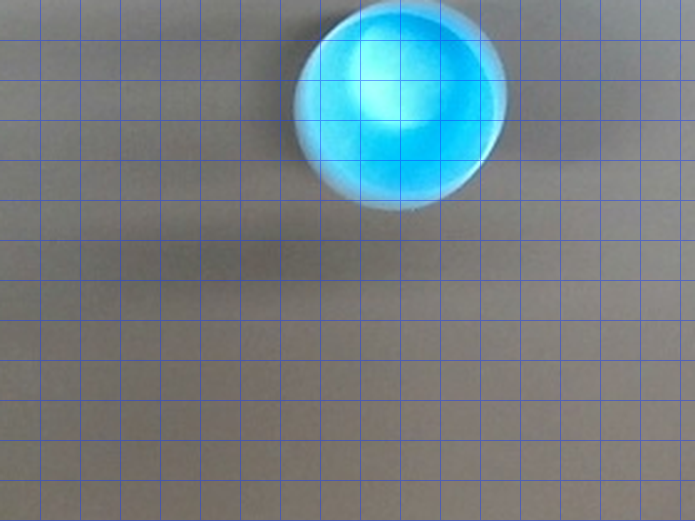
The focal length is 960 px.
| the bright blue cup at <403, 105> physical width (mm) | 88 |
